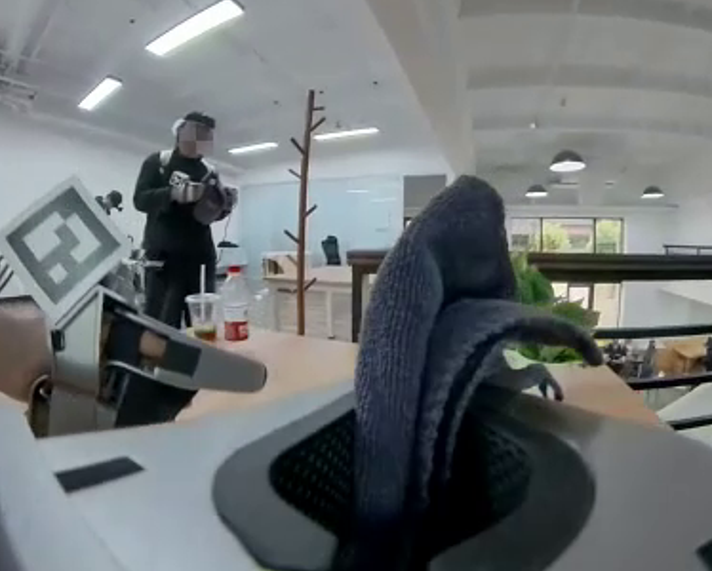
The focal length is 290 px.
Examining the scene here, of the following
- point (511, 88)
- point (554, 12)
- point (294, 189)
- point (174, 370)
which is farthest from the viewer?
point (294, 189)

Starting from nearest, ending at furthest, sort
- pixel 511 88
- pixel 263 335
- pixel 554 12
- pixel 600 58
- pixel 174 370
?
pixel 174 370 < pixel 263 335 < pixel 554 12 < pixel 600 58 < pixel 511 88

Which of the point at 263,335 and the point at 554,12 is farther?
the point at 554,12

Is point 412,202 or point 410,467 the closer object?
point 410,467

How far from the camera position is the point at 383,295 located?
8.1 cm

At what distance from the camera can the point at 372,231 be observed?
5.674 meters

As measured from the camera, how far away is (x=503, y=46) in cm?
256.6

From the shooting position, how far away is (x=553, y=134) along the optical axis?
413.1 centimetres

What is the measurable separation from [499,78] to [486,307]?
477.2cm

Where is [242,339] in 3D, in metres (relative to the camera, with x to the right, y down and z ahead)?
(-0.293, 0.143, 0.746)

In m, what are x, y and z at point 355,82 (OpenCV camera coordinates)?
(-0.109, -3.104, 3.804)

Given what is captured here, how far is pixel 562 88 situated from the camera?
3035 millimetres

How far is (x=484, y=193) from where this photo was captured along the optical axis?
8.8 cm

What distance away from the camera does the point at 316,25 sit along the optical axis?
8.769 ft

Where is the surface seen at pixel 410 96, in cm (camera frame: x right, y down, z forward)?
(80.6, -306.1, 398.3)

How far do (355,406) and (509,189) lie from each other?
277.70 inches

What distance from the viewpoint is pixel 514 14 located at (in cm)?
201.8

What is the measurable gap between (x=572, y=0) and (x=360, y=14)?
2409 mm

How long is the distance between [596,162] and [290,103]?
6.304 meters

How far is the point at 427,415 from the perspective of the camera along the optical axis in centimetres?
7.8

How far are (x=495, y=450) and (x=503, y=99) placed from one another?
519.3cm

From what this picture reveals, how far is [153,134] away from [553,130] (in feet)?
26.126

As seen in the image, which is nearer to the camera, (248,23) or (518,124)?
(248,23)
